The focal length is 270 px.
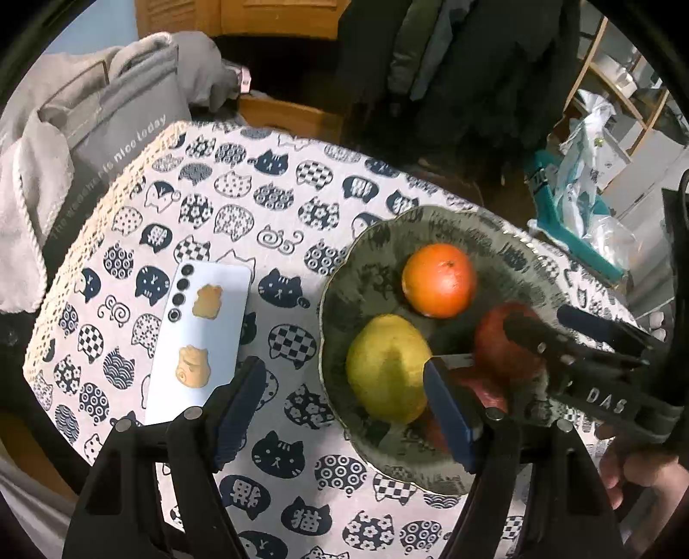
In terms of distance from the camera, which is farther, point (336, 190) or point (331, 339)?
point (336, 190)

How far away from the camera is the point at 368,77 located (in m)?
0.369

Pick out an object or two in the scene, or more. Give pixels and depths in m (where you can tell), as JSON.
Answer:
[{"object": "dark green plate", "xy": [431, 224], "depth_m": 0.263}, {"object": "yellow pear", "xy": [388, 366], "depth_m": 0.157}, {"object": "pale blue phone", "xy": [203, 336], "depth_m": 0.192}, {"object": "grey bag", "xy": [108, 125]}, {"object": "larger apple", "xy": [495, 344], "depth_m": 0.169}]

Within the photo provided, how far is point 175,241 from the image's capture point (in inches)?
8.79

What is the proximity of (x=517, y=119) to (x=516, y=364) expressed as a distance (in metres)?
0.513

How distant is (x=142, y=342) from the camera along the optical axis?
182 mm

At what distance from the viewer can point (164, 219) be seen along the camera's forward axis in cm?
22.7

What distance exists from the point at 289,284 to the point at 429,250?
0.412 feet

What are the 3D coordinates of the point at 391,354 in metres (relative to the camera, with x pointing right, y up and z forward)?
(0.031, -0.040, 0.160)

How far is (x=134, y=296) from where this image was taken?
19.5 centimetres

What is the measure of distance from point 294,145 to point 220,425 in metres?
0.291

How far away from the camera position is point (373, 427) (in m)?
0.192

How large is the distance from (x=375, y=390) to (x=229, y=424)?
0.102 metres

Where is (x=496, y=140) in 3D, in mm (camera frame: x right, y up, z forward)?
(332, 323, 431)

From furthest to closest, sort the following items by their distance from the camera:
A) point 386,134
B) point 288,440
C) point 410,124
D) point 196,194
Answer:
point 386,134
point 410,124
point 196,194
point 288,440

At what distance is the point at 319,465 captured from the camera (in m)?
0.172

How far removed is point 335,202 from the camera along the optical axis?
26.4 cm

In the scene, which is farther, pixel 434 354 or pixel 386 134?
pixel 386 134
